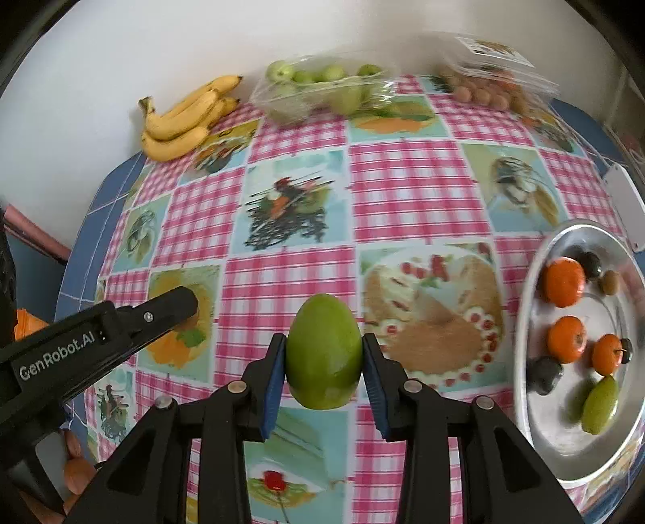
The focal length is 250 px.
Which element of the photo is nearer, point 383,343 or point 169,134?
point 383,343

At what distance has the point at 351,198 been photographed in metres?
0.217

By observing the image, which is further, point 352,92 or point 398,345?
point 352,92

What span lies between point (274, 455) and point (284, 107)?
1.147 ft

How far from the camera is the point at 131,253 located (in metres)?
0.281

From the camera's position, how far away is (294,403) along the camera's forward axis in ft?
0.547

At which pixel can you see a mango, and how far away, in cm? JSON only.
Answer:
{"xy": [323, 352], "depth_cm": 9.9}

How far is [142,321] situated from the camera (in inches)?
3.44

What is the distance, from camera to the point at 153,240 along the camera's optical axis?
274 millimetres

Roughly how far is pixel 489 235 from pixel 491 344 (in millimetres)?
91

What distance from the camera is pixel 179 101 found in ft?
1.024

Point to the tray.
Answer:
[536, 407]

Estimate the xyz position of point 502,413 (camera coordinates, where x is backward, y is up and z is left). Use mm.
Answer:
(-56, -45, -60)

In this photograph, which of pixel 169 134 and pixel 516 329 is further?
pixel 169 134

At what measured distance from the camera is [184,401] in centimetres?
18.5

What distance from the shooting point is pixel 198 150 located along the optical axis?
32.7cm

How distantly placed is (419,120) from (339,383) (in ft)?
0.951

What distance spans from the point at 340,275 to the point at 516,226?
6.65 inches

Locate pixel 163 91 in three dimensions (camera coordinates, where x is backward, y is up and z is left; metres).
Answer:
(-0.294, 0.349, 0.297)
